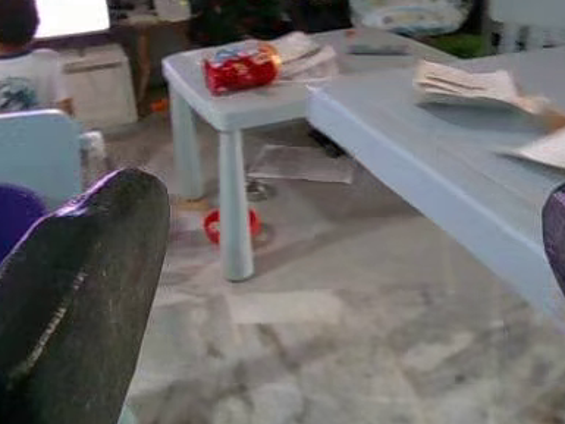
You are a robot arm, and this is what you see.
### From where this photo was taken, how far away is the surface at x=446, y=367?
About 1222 millimeters

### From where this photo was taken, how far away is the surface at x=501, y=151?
About 467 millimeters

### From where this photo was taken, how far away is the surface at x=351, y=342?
About 1295 millimeters

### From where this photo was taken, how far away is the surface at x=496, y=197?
About 408 millimeters

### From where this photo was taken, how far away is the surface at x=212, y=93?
About 1376 millimeters

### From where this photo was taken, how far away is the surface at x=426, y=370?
About 1217 millimeters

